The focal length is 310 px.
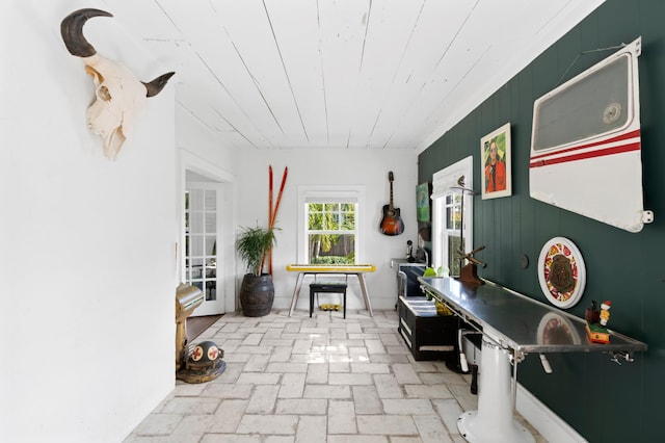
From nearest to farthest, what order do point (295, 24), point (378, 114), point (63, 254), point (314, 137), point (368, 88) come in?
point (63, 254)
point (295, 24)
point (368, 88)
point (378, 114)
point (314, 137)

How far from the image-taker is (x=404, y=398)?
2.23 metres

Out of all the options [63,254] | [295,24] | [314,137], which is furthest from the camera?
[314,137]

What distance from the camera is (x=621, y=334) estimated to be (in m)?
1.33

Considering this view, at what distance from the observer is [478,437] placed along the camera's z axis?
1761mm

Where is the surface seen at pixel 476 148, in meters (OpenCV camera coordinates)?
(1.26, -0.64, 2.70)

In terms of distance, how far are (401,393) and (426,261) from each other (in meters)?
2.02

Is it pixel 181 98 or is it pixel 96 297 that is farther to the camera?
pixel 181 98

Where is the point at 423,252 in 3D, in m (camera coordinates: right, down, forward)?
(1.21, 0.41, 4.12)

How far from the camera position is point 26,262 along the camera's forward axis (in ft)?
3.99

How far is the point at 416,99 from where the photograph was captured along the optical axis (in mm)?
2861

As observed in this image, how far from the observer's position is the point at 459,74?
237 cm

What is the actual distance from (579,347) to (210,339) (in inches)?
130

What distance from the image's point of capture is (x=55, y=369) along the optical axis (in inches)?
52.7

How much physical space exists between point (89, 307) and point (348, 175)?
3643 mm

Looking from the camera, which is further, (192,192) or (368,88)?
(192,192)

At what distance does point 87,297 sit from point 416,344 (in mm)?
2485

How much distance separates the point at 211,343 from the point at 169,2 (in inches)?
94.9

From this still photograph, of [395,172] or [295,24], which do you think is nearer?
[295,24]

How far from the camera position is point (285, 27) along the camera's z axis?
1788mm

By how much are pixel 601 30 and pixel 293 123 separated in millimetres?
2680

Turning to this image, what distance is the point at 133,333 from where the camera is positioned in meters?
1.85

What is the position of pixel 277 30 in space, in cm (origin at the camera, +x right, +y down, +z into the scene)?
(-32, -112, 181)
